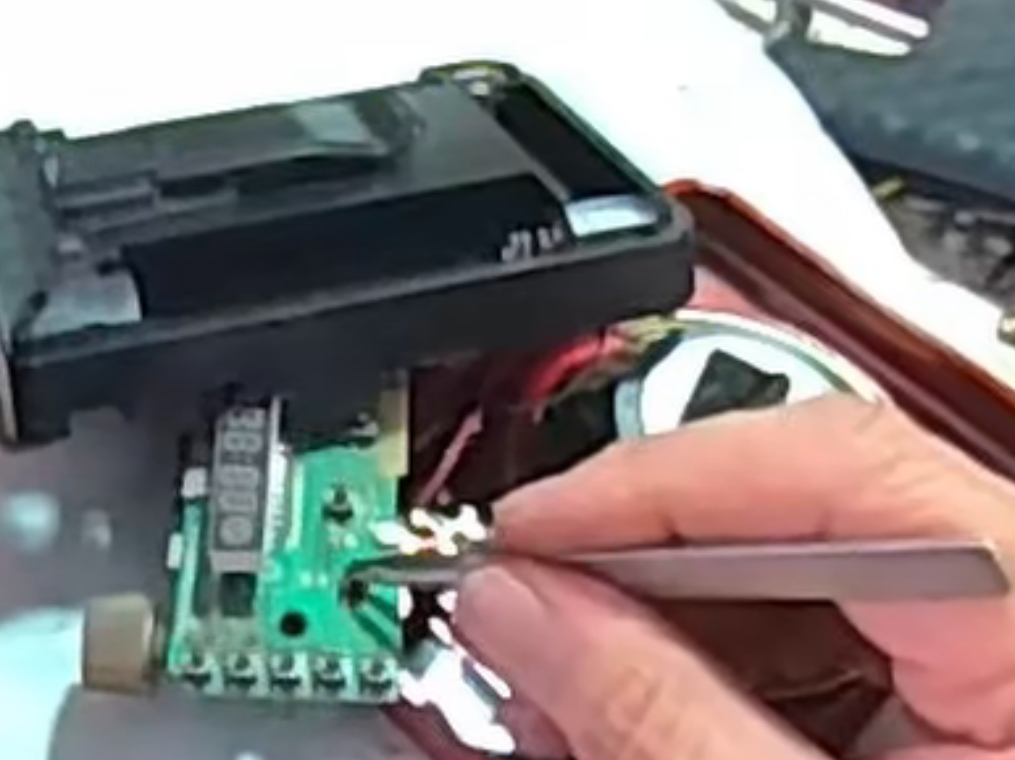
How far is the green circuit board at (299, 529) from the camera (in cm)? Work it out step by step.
Endpoints: (275, 402), (275, 700)
Actual size ~ 4.6 cm
Size in the image = 700 - 402 = 298 px
Focal length ~ 1960 px
Distance = focal length * actual size / size in the image = 1960 * 4.6 / 298 = 30.3 cm
